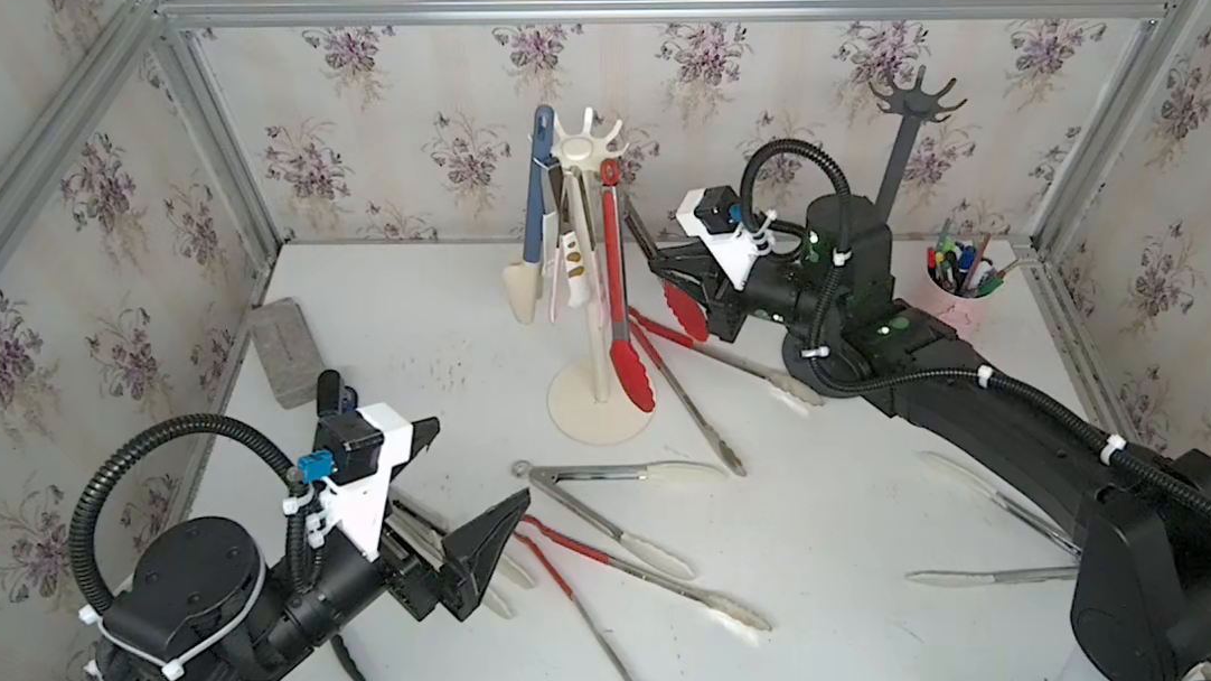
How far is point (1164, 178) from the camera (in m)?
1.042
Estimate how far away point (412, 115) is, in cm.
111.6
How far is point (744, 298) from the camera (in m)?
0.720
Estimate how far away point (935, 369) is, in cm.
60.2
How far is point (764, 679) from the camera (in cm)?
84.1
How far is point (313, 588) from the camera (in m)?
0.486
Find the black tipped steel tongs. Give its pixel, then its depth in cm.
(341, 647), 82.6 cm
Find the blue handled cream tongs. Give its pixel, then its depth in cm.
(518, 285), 86.7 cm
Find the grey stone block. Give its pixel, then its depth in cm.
(292, 362), 105.1 cm
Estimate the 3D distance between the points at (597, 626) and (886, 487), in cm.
37.9
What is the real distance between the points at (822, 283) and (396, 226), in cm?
78.9
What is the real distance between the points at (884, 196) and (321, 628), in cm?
68.1
